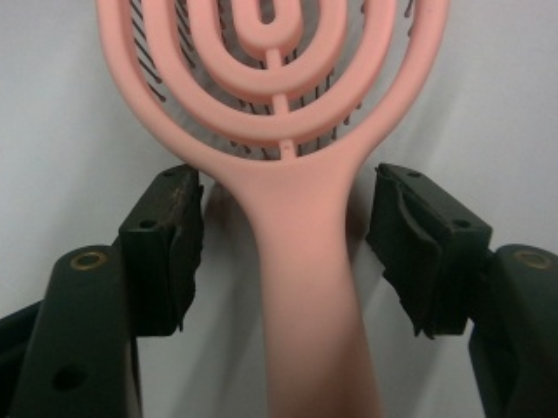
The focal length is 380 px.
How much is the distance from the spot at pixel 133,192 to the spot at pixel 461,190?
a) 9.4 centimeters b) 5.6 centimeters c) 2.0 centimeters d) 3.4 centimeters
a) 9.4 centimeters
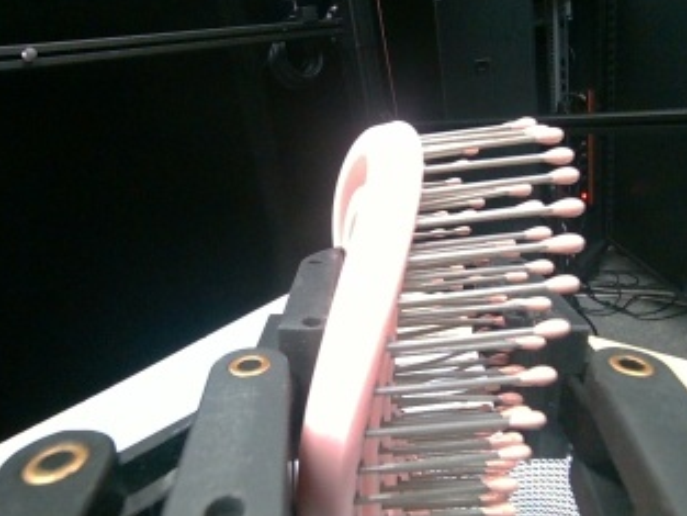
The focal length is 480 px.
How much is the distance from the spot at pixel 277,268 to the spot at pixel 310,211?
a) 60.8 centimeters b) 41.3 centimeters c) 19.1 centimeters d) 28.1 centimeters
c) 19.1 centimeters
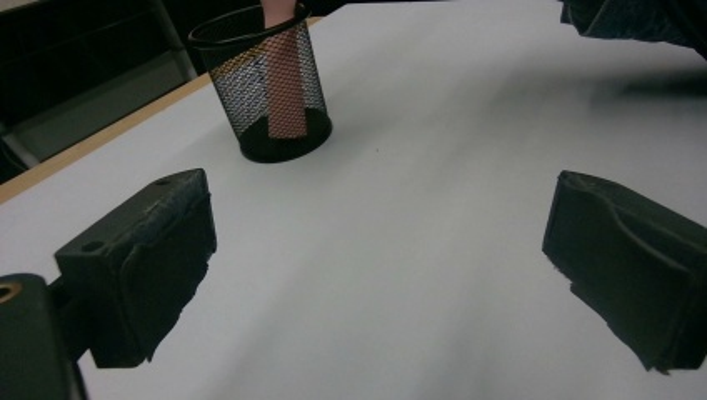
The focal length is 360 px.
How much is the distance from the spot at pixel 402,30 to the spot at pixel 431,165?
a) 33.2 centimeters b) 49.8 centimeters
a) 33.2 centimeters
